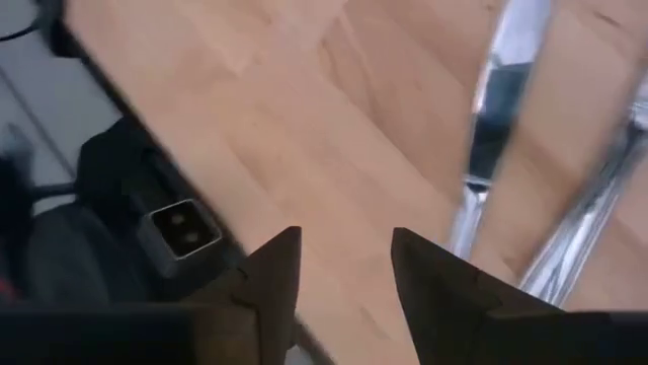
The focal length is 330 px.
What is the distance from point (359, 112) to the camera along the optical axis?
0.618ft

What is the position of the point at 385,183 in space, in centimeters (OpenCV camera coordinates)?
(3.7, -0.1, 19.2)

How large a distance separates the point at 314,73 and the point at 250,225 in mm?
126

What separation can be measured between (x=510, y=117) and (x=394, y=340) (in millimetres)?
155

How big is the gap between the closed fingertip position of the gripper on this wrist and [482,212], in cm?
9.5

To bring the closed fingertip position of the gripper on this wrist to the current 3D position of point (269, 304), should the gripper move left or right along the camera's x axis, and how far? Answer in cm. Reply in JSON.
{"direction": "left", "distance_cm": 2.1}

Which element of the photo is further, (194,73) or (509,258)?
(194,73)

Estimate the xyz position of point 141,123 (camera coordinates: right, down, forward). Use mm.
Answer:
(-160, -55, 292)

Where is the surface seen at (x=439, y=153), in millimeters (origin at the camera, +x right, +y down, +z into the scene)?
(62, -16, 172)

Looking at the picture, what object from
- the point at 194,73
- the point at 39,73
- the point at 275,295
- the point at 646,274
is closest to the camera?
the point at 275,295

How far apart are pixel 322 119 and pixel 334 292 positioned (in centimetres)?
12.1

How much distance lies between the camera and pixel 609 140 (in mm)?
137

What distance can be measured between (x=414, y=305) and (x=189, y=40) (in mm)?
236

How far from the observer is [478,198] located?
16.9 centimetres

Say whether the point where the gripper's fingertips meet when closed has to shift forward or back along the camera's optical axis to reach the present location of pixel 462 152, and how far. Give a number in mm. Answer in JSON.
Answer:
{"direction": "forward", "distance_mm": 58}

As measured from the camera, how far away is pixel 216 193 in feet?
0.88

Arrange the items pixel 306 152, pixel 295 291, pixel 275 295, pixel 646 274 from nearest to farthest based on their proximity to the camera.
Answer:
pixel 275 295, pixel 295 291, pixel 646 274, pixel 306 152

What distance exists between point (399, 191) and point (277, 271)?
0.424ft

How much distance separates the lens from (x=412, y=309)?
9.0 cm

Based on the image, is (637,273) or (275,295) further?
(637,273)

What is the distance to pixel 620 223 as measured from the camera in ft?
0.47

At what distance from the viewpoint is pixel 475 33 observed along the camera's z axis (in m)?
0.15

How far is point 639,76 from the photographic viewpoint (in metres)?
0.13

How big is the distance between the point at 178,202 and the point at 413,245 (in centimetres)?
21.9

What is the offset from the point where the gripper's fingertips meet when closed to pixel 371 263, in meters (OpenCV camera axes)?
(0.022, 0.032, 0.102)

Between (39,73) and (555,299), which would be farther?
(39,73)

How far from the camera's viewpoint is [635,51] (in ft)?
0.42
